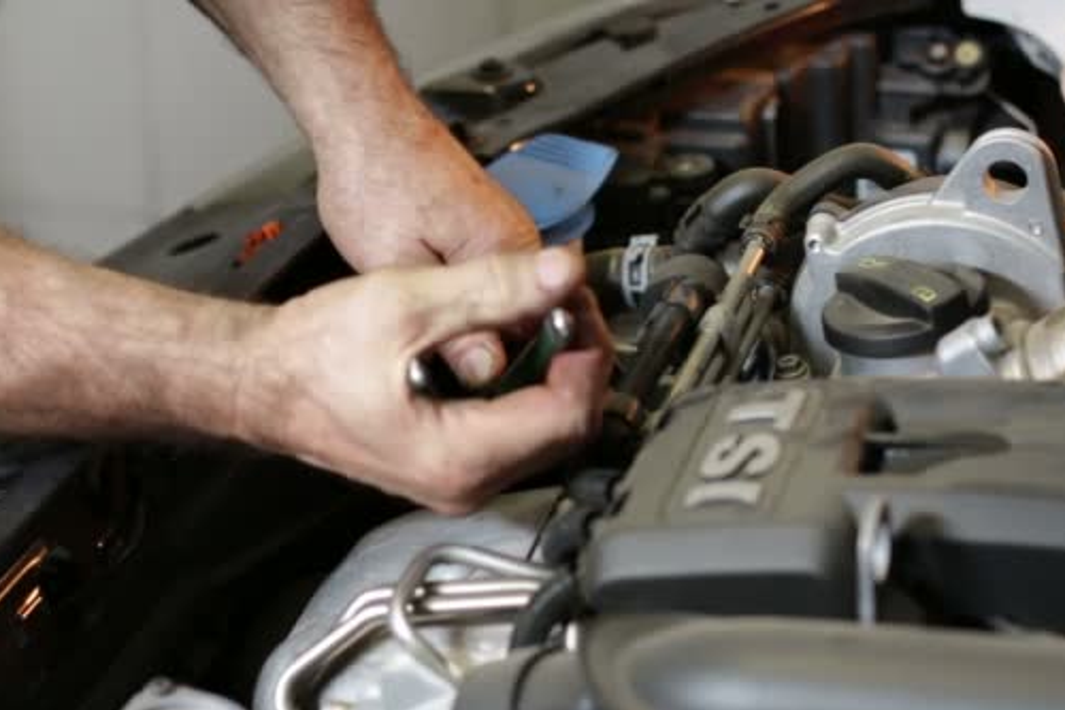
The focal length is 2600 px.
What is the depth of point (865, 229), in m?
1.046
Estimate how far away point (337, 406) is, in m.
0.970
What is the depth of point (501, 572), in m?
0.950
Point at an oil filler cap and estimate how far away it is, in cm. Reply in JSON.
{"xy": [899, 305], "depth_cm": 99.4}
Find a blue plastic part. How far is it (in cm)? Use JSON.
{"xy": [554, 178], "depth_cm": 130.7}
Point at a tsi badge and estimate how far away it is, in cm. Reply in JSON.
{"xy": [744, 453], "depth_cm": 87.6}
